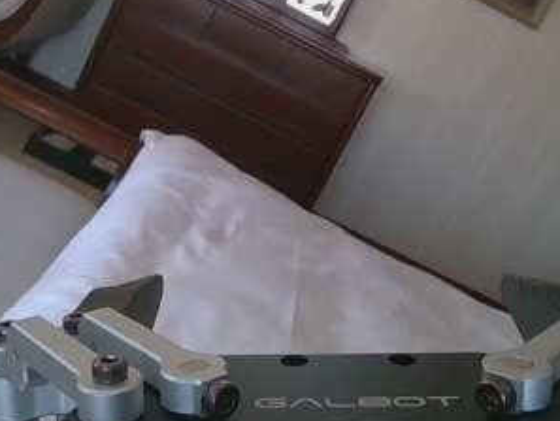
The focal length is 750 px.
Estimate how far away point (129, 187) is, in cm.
140.8
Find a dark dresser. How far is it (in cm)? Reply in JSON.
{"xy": [197, 61], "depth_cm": 311.1}
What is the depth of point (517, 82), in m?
3.589
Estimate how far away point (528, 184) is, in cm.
367.5
